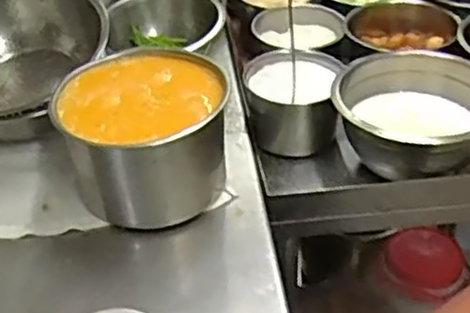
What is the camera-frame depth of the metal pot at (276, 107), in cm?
83.0
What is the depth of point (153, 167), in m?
0.65
